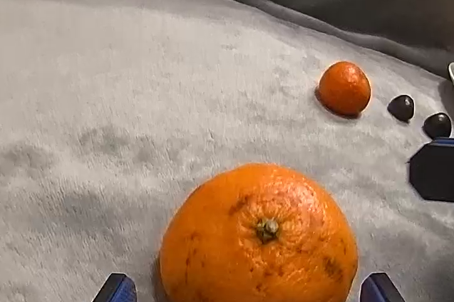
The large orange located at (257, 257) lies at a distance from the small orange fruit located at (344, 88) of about 185 millimeters.
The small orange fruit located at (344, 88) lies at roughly 264 millimeters from the camera.
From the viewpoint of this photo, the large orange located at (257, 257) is 116 millimeters away.
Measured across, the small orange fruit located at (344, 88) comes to 39 millimeters.
